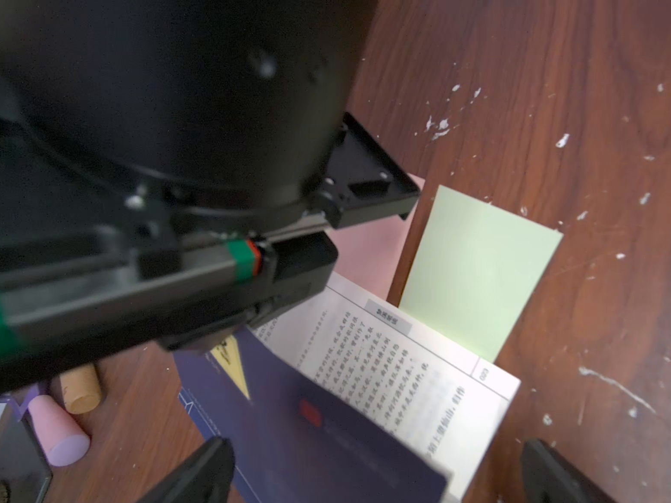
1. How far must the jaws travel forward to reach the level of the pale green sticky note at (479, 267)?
About 6.7cm
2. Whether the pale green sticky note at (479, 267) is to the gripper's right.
Yep
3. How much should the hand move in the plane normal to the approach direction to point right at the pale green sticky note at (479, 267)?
5.1cm right / 2.5cm up
